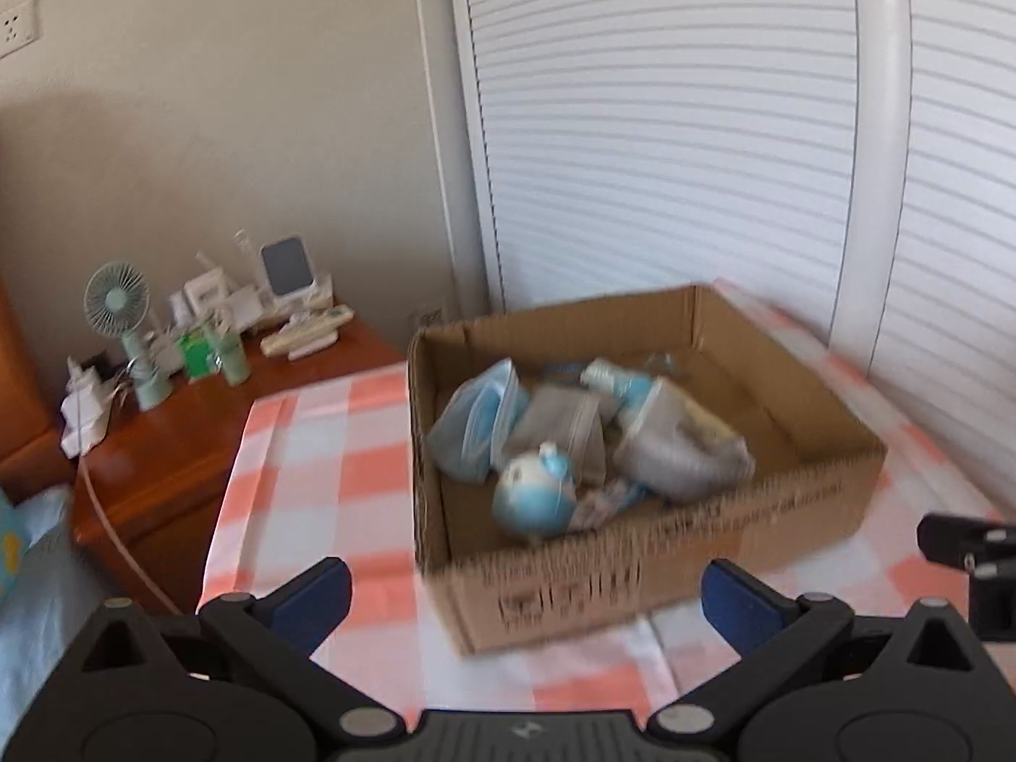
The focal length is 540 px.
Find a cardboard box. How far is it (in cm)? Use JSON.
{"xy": [498, 590], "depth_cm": 22.8}
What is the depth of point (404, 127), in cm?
84.7
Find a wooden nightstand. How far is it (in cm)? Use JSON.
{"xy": [161, 470], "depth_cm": 51.0}
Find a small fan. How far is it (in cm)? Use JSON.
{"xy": [116, 300], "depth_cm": 55.0}
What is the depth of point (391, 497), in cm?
36.6
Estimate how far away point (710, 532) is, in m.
0.24
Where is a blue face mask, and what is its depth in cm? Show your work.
Position in the image: (466, 441)
Opposite edges: (448, 475), (515, 372)
Apparent span = √((515 − 448)² + (475 − 372)²) = 123 px
Real span ≈ 7.9 cm
Depth = focal length × real span ÷ apparent span = 540 × 7.9 ÷ 123 = 34.7 cm
